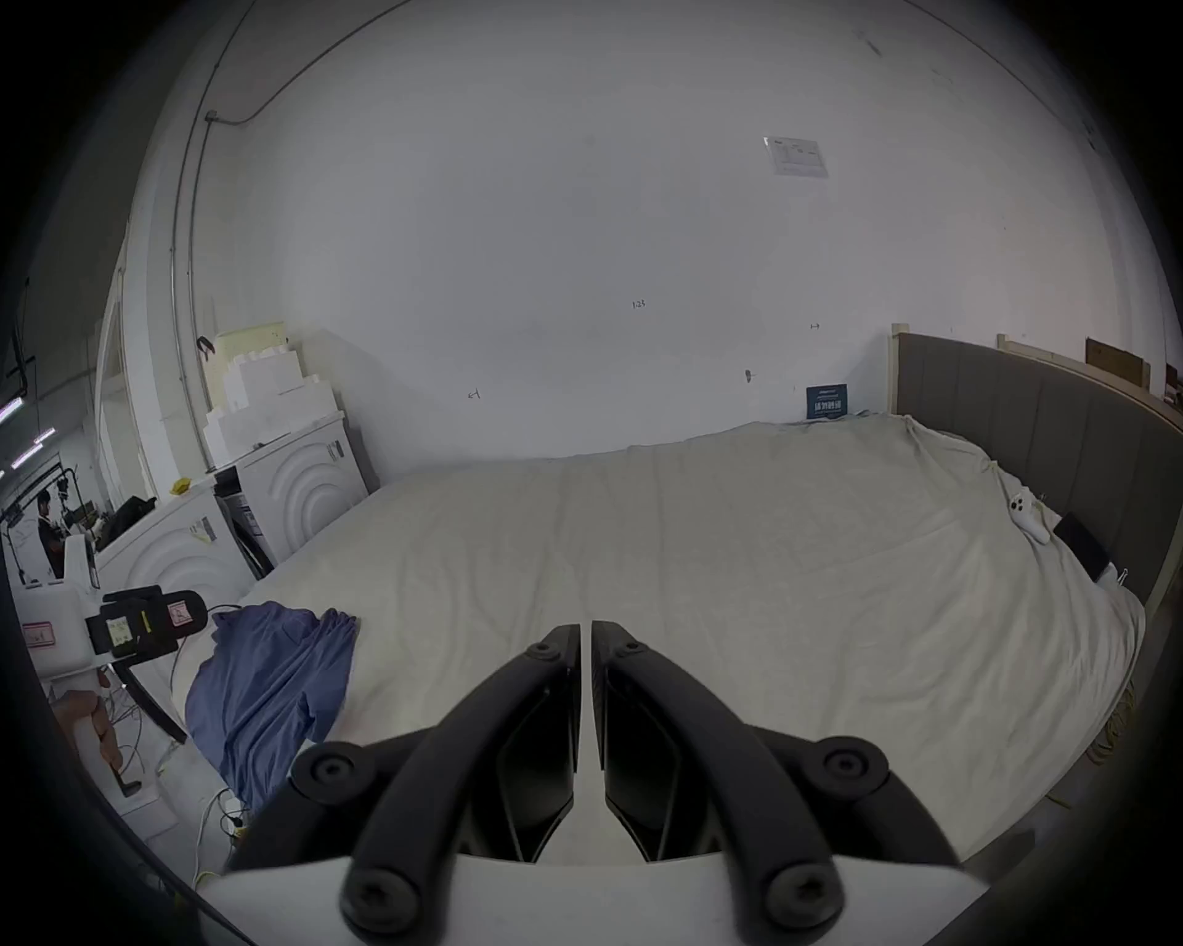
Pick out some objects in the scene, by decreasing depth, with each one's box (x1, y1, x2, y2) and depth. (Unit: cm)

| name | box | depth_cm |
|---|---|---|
| dark blue box | [807, 384, 848, 419] | 107.7 |
| white foam block | [278, 379, 338, 431] | 105.0 |

